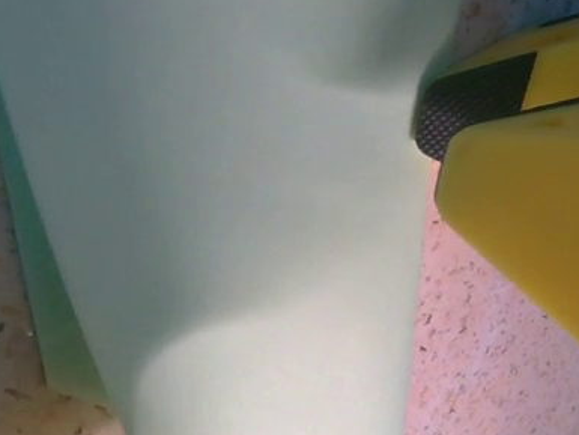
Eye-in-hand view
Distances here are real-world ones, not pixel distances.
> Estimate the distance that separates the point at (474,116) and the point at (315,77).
Around 40 millimetres, point to point.
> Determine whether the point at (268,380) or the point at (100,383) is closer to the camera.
The closer one is the point at (100,383).
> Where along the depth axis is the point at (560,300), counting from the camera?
Looks like 86 millimetres.
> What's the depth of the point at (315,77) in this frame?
Looks like 104 millimetres.
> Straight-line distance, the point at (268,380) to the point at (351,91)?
~61 millimetres
